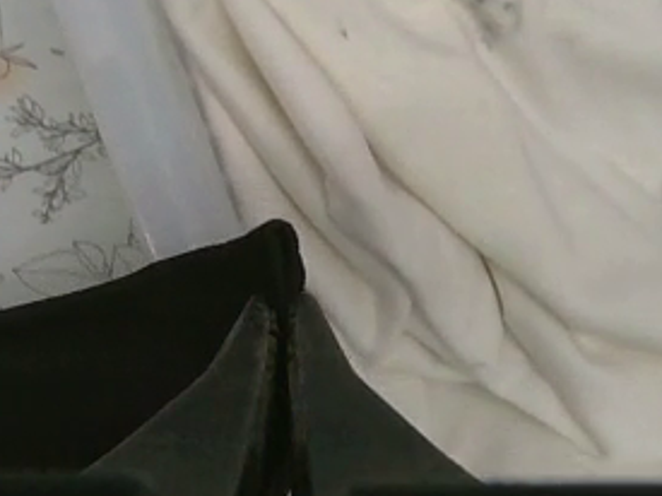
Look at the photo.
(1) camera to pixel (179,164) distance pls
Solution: 16.3 cm
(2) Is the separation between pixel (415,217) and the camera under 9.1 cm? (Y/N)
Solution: N
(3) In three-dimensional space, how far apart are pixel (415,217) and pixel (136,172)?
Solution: 5.5 cm
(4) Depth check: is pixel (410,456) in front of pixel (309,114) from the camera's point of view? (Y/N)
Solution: Y
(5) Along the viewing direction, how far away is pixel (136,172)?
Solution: 16.1 cm
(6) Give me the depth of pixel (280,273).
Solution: 16.2 cm
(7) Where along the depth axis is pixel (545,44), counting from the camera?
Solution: 18.7 cm
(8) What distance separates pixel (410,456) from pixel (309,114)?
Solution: 9.9 cm
